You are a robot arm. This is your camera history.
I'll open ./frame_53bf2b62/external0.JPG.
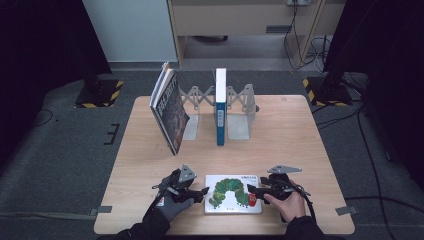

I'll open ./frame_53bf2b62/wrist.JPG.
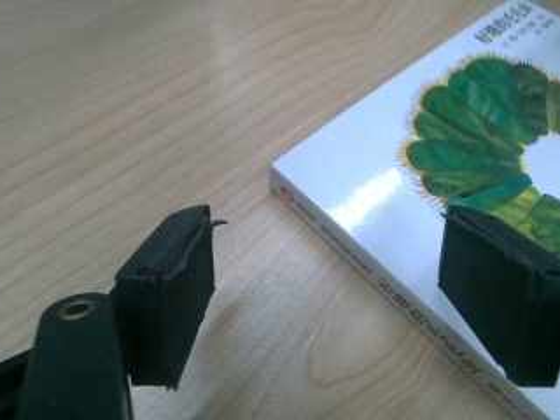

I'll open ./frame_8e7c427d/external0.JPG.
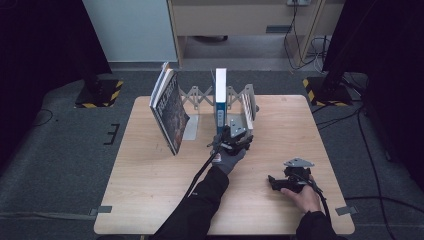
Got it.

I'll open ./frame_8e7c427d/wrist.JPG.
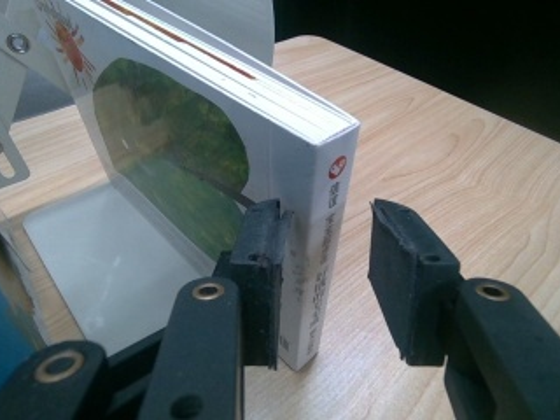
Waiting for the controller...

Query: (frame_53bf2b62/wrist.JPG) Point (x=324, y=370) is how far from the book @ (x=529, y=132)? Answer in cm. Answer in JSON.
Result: {"answer_cm": 12.3}
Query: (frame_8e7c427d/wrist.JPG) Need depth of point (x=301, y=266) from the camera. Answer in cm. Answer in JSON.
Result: {"answer_cm": 10.6}
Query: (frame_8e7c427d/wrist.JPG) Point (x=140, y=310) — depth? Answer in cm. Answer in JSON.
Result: {"answer_cm": 19.5}
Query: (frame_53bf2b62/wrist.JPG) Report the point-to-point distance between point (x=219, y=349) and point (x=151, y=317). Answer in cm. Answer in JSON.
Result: {"answer_cm": 6.2}
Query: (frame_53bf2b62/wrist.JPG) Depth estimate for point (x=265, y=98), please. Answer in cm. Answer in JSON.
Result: {"answer_cm": 17.1}
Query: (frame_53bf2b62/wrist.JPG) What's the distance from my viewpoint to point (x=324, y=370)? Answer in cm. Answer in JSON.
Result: {"answer_cm": 11.7}
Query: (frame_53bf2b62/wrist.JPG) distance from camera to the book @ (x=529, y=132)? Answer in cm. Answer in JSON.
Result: {"answer_cm": 15.0}
